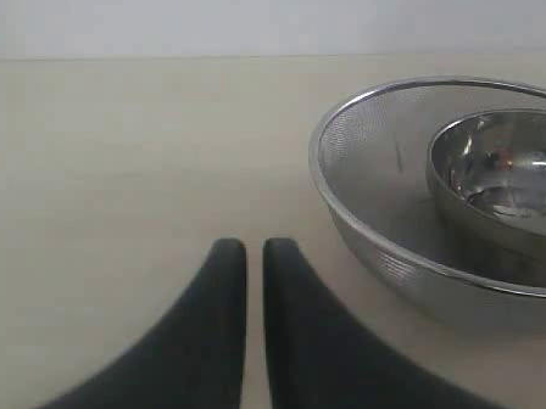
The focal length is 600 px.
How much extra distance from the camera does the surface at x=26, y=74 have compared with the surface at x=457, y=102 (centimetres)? Approximately 15.8 cm.
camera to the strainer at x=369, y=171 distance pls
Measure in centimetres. I'd estimate 39.7 cm.
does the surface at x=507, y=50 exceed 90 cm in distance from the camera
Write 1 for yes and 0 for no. 0
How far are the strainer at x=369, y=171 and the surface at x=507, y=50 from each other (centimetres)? Estimated: 31.5 cm.
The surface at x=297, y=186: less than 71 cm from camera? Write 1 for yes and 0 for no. 1
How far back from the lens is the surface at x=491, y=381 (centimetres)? Roughly 29.6 cm from the viewpoint.
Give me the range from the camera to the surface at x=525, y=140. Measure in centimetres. The camera is 38.2 cm from the surface at x=525, y=140.
